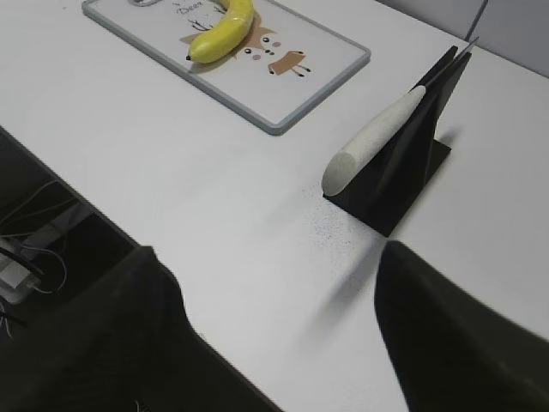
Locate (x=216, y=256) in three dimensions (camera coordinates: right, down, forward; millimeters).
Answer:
(-55, 60, 386)

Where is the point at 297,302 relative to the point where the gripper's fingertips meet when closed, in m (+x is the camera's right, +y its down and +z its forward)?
(0.019, 0.072, 0.244)

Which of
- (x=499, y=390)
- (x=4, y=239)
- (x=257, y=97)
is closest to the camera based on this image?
(x=499, y=390)

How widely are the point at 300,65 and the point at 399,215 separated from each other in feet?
0.821

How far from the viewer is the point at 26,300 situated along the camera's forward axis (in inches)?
40.99

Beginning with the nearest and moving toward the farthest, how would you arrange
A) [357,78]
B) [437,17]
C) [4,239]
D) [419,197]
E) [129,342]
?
1. [129,342]
2. [419,197]
3. [357,78]
4. [437,17]
5. [4,239]

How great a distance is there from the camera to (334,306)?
1.201 feet

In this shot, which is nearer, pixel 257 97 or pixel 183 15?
pixel 257 97

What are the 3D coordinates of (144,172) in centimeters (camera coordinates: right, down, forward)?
(-13.6, -1.8, 43.7)

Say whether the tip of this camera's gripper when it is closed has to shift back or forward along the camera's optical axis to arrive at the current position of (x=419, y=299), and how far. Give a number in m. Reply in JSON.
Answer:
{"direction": "back", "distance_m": 0.028}

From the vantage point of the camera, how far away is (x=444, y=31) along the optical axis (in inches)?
25.98

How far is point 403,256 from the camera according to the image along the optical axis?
0.107m

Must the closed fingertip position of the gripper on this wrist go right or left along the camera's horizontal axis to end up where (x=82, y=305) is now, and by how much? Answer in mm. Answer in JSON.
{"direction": "left", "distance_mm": 38}

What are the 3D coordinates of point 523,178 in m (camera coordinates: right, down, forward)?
(0.277, -0.013, 0.475)

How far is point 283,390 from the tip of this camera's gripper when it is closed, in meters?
0.237

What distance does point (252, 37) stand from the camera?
588 mm

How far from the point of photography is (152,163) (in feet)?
1.461

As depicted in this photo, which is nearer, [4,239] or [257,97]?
[257,97]

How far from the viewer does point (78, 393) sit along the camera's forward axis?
71 millimetres

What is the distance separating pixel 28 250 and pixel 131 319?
3.909 ft

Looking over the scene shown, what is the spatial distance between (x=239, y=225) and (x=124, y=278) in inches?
12.29

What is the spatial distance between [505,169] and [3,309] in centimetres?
111.5

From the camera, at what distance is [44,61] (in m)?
0.532

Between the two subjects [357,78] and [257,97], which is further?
[357,78]

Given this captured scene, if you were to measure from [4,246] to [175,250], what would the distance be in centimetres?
87.1

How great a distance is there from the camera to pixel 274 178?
17.62 inches

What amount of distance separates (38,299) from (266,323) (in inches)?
36.08
